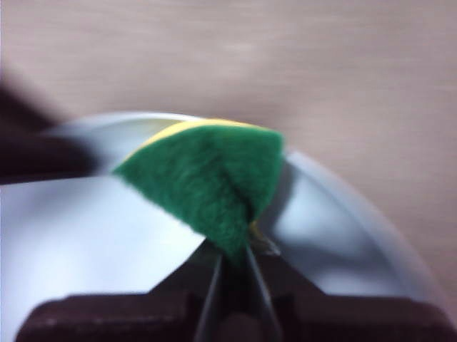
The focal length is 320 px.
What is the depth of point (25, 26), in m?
0.447
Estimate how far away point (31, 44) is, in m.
0.432
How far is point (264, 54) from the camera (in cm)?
41.8
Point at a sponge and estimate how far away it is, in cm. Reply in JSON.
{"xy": [208, 170], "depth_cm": 11.9}
